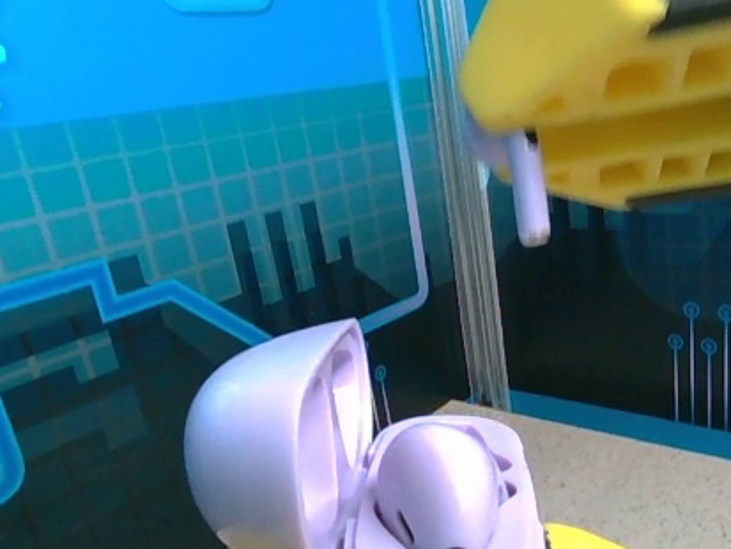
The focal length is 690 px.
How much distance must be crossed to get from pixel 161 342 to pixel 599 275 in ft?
1.548

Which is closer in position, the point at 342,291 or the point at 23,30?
the point at 23,30

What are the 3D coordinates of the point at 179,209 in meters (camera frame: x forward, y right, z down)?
(0.615, -0.158, -0.055)

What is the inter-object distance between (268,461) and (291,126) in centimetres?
65.2

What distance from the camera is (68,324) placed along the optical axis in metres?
0.556

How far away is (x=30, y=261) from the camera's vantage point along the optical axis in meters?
0.536

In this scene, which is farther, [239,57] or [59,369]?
[239,57]

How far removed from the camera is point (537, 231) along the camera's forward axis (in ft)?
0.412

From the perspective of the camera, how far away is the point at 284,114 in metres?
0.686

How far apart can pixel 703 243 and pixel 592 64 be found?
0.642 m

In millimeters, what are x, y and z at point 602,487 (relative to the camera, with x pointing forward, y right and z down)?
(634, 228, 206)

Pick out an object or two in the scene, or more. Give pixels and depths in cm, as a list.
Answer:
- earbud (530, 201): 12.5 cm
- open lilac case (434, 548): 6.1 cm

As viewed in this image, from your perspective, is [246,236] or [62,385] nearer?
[62,385]

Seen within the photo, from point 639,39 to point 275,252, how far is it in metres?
0.598

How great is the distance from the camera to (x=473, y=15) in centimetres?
79.0

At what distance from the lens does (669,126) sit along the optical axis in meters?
0.135

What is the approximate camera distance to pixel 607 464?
2.207 ft

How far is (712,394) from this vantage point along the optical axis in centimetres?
70.6
